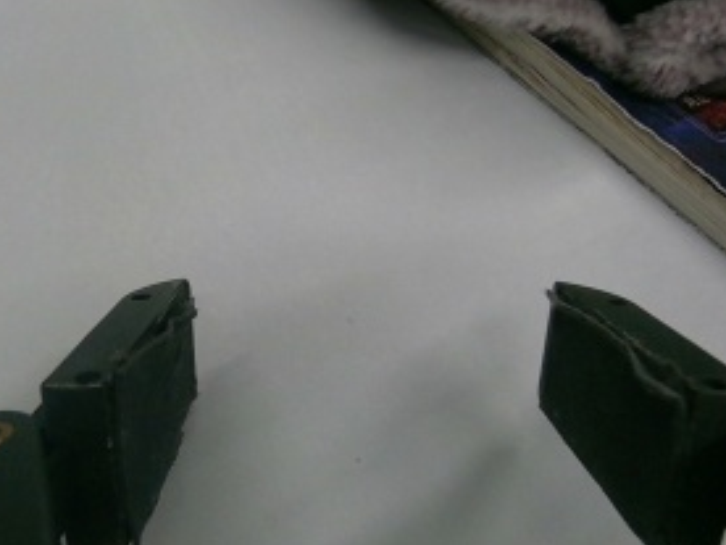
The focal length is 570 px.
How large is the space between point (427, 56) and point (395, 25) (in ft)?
0.056

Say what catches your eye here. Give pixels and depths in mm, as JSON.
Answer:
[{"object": "cloth", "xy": [703, 22], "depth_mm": 159}]

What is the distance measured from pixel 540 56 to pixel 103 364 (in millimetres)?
154

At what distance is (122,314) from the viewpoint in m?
0.078

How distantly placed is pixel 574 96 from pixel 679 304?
65 millimetres

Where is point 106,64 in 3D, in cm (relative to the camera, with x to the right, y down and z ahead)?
(-7.0, -5.7, 15.2)

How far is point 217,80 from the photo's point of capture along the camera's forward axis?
0.511 feet

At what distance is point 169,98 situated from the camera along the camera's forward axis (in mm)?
149

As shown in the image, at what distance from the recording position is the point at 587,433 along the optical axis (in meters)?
0.083

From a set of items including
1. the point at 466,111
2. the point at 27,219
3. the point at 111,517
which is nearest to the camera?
the point at 111,517

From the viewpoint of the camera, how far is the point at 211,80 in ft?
0.510

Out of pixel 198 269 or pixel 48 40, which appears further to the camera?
pixel 48 40

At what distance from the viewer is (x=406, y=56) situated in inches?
6.93

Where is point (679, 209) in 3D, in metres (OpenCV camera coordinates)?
(0.082, -0.016, 0.156)

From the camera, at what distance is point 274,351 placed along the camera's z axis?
114 mm

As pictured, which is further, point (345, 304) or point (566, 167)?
point (566, 167)

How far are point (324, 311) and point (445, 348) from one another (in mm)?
26

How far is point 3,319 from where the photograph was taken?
0.106 meters
